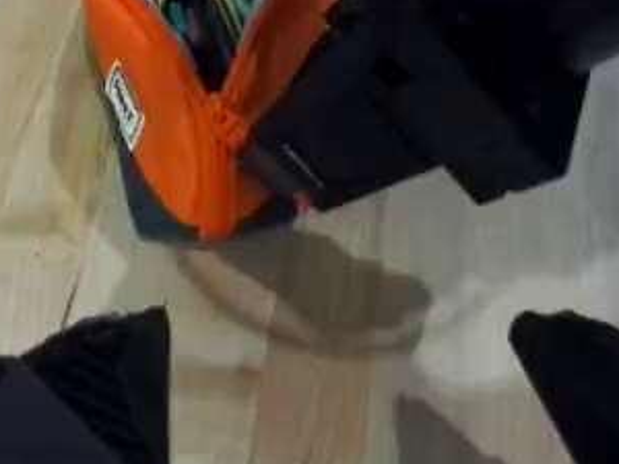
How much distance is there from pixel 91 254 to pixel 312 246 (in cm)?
10.3

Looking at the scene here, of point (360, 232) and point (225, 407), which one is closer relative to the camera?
point (225, 407)

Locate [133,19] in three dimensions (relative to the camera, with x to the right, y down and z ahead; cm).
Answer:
(-6.9, -8.4, 29.2)

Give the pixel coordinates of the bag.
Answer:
(209,60)

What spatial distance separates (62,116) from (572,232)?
0.254m

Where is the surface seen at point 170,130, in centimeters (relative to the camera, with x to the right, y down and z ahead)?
(-5.6, -4.1, 30.3)

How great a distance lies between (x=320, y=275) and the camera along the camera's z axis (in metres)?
0.351

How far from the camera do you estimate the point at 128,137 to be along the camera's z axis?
0.328 m

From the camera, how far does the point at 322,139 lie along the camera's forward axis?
23.0 cm

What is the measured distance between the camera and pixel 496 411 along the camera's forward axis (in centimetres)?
33.2

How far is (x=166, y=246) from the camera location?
346 millimetres

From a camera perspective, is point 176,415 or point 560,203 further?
point 560,203

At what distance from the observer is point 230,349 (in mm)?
327

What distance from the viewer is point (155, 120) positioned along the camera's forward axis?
308 mm

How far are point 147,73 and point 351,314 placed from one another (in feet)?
0.453

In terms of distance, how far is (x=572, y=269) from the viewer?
0.372 metres

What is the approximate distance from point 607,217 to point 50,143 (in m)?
0.272

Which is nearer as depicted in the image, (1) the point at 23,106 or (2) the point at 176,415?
(2) the point at 176,415
